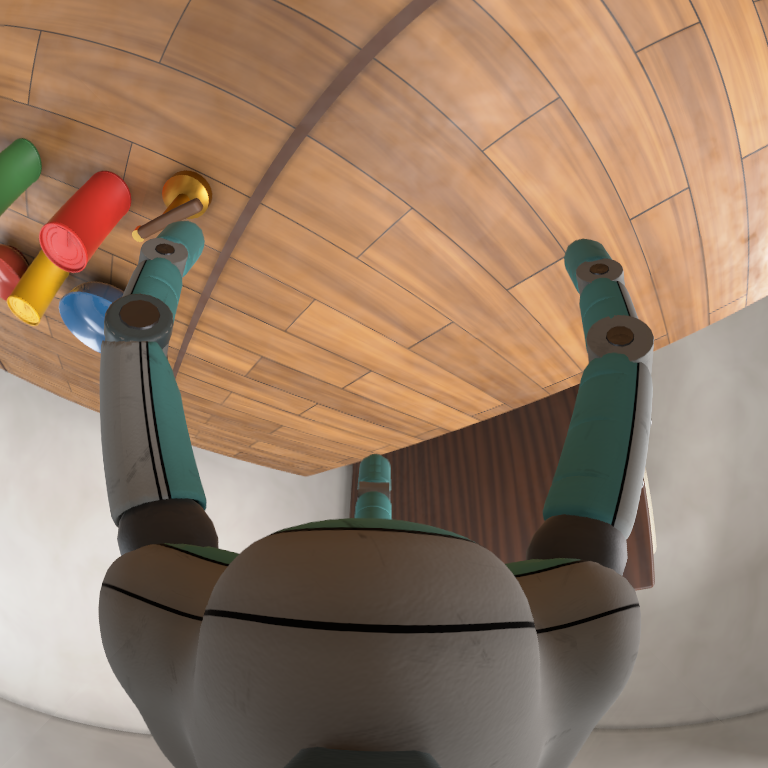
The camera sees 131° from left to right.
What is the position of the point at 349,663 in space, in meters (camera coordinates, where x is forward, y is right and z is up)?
(0.020, -0.003, -0.022)

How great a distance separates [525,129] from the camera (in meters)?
0.212

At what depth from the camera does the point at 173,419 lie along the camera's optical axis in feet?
0.222

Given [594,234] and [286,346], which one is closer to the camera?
[594,234]

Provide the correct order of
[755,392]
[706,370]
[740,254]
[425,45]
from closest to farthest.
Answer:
[425,45], [740,254], [755,392], [706,370]

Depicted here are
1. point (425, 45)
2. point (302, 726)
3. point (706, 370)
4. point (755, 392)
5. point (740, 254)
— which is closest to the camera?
point (302, 726)

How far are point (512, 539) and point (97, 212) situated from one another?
4.221 feet

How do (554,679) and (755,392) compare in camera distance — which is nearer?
(554,679)

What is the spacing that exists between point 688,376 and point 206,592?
2062 millimetres

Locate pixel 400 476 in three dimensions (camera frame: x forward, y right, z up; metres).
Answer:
(1.564, 0.079, -0.442)

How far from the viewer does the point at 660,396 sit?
54.57 inches

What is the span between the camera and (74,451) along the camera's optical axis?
41.58 inches

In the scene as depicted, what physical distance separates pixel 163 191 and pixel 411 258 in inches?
11.11

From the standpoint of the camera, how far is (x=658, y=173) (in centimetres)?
21.1

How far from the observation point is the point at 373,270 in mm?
376

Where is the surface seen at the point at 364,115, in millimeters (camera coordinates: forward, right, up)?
(215, -16, 221)

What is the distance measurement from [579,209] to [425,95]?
19.3cm

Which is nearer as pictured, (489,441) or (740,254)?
(740,254)

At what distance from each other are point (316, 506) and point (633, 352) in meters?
1.959

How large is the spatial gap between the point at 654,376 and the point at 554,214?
69.40 inches

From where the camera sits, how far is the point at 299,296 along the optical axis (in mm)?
416

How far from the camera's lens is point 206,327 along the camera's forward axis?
47.1 cm

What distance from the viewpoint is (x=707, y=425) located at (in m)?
1.123
